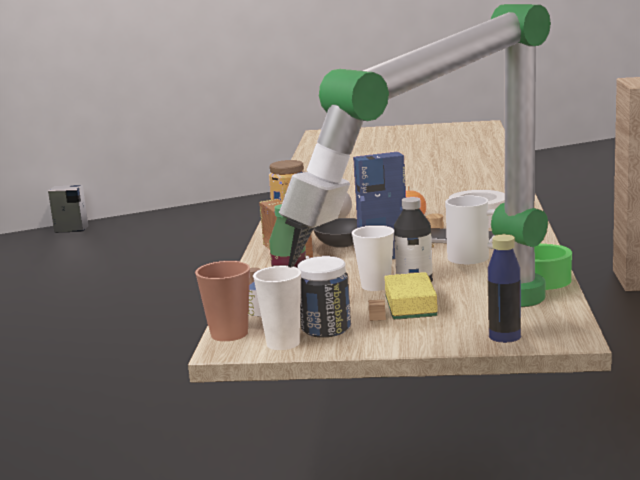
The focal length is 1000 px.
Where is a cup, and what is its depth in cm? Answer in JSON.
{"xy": [279, 305], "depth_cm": 140.9}
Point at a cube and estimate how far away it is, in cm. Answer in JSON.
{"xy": [376, 310], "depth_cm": 151.5}
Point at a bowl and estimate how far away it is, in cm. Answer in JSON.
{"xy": [337, 228], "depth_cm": 194.4}
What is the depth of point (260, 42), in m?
4.749
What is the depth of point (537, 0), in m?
5.209
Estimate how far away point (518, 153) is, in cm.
147.5
